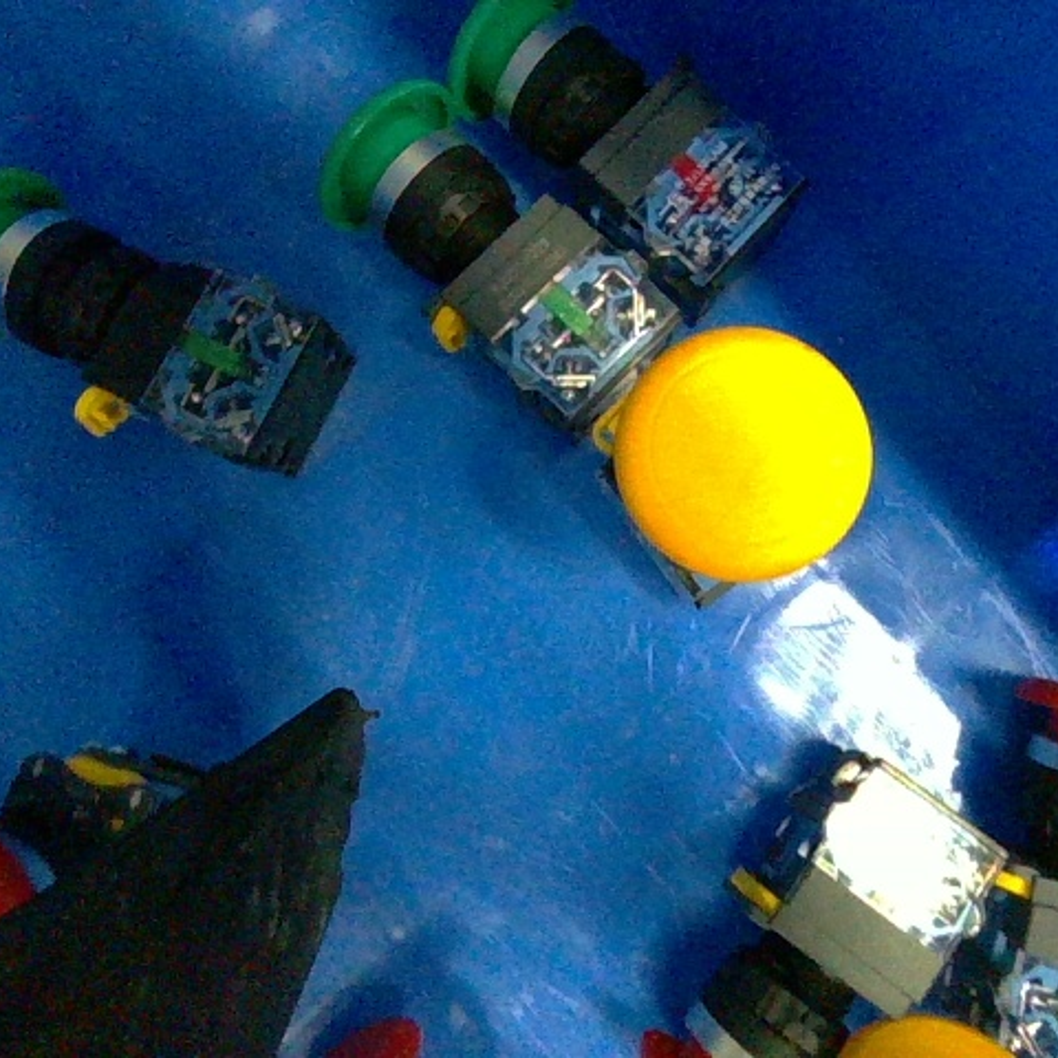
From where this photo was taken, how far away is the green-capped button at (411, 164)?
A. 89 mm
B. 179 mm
B. 179 mm
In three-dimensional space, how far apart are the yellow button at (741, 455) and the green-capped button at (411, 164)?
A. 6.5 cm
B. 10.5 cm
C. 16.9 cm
B. 10.5 cm
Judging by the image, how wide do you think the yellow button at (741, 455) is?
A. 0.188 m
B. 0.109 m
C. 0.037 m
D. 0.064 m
C. 0.037 m
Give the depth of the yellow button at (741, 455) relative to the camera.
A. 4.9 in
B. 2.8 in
A. 4.9 in
